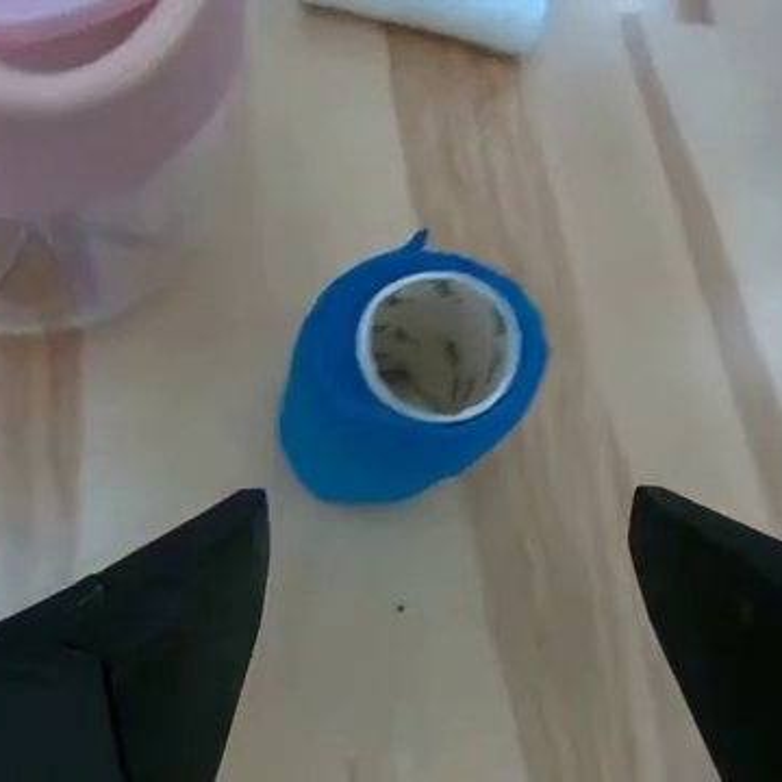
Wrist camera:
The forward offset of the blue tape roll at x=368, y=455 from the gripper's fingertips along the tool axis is 0.03 m.
